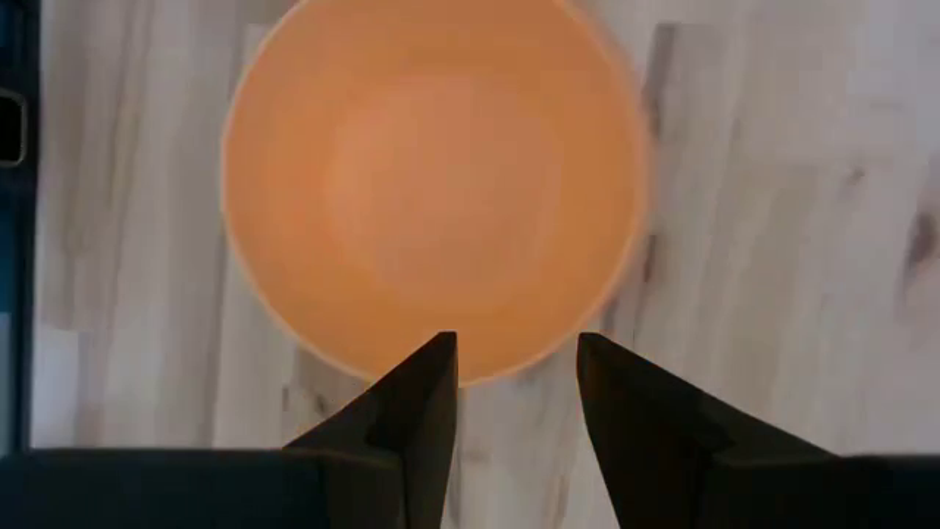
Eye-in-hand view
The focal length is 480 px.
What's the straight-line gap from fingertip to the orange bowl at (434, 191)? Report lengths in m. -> 0.159
